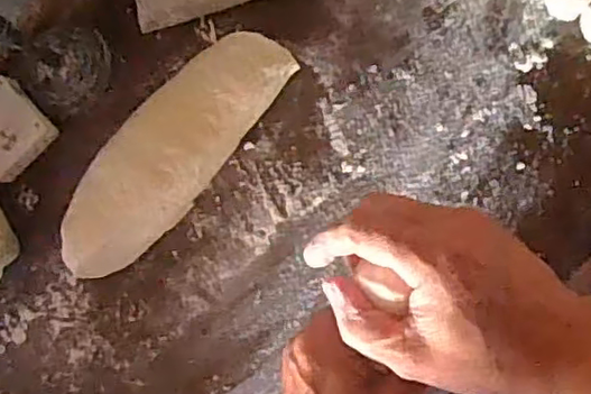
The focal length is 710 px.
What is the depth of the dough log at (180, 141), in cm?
73.1
